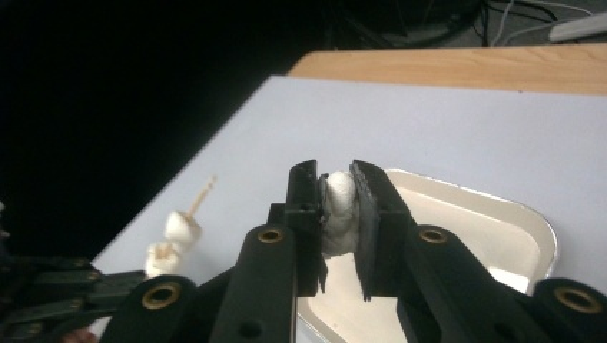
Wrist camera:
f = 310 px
Q: Let me check the distance from point <221, 193> to point <543, 199>.
[A] 341mm [B] 654mm
A: A
Q: Which one is less deep in the scene, point <543, 199> or point <173, 95>?
[A] point <173, 95> [B] point <543, 199>
A: B
Q: I'd like the distance from the camera to point <361, 30>.
[A] 1426mm [B] 6411mm [C] 3023mm
A: A
Q: Point <221, 193> — depth?
[A] 638mm [B] 414mm
A: B
Q: Depth to point <421, 99>, please.
[A] 347mm [B] 236mm
A: A
Q: Estimate the distance between the camera and point <73, 309>.
[A] 194mm [B] 315mm
A: A
Q: What is the distance between the camera and point <342, 286>?
[A] 148mm [B] 251mm
A: B
